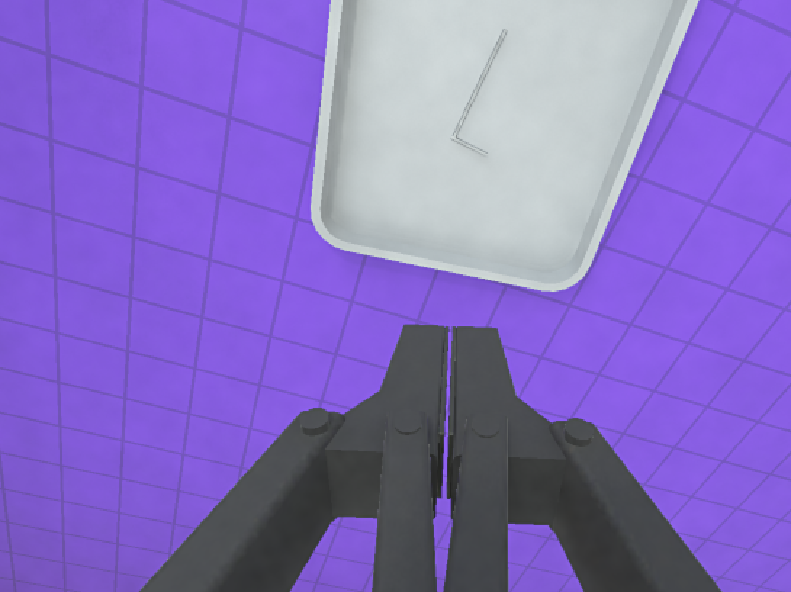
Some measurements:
[request] To aim at the hex key, where should the TCP go, across and up or down? Give it in inches.
[reply] right 0.4 and up 1.5
[request] displacement to the tray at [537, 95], fingertip origin, gripper axes
Give it in inches.
[reply] right 2.2, up 1.6 and forward 9.3
[request] How far is the surface at [767, 324] in front of your fingers, counting only the direction they point? Give it in inches. Digits only.
[reply] 9.6
[request] Compared with the jaws, is the surface at [722, 132] on the left or the right?
[reply] right
[request] Please tell me how far I should go up or down in the gripper's frame to center on the surface at [722, 132]. Give it in inches.
[reply] up 0.5
[request] How far left or right of the fingertips is the surface at [767, 324]? Give it in inches.
[reply] right 10.8
